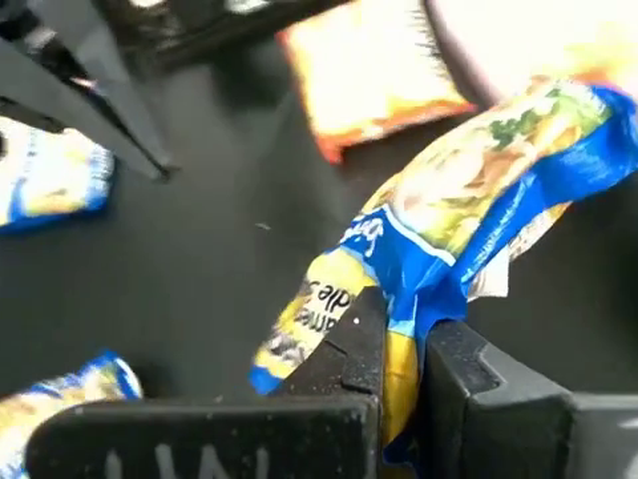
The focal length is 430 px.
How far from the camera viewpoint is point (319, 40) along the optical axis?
326 millimetres

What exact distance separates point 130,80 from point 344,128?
0.501 feet

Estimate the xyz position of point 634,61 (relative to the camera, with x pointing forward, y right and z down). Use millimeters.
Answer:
(158, 125, -70)

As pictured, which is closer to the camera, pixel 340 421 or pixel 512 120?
pixel 340 421

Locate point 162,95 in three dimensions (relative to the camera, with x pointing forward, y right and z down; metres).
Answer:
(0.402, -0.140, -0.130)

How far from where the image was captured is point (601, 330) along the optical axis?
22.3 centimetres

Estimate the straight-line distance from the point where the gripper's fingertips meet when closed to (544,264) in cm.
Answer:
17.8

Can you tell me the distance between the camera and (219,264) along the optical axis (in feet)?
1.038

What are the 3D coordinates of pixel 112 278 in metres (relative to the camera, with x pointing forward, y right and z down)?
(0.342, -0.155, 0.030)

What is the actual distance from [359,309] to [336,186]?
226mm

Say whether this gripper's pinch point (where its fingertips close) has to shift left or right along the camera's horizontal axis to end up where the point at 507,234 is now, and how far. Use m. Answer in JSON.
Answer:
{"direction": "right", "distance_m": 0.021}

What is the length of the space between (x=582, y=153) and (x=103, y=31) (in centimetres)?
17.3

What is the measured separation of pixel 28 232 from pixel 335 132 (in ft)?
0.922

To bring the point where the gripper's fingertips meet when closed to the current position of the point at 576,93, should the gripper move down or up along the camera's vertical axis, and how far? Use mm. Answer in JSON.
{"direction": "up", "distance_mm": 51}

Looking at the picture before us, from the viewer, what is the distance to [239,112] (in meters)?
0.366

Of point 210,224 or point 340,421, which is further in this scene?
point 210,224

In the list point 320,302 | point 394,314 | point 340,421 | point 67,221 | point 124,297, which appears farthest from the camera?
point 67,221

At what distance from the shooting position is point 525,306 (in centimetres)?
24.0

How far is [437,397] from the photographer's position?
0.069 metres

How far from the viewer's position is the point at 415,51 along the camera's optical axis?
299 millimetres

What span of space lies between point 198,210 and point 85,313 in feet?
0.368

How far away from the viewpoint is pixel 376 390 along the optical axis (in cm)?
6.0

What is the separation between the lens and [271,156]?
0.338 meters

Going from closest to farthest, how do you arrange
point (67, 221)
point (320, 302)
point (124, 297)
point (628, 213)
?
1. point (320, 302)
2. point (628, 213)
3. point (124, 297)
4. point (67, 221)

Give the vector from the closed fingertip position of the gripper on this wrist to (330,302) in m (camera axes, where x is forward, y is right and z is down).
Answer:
(0.004, -0.018, -0.002)

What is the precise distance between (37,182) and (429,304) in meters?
0.383
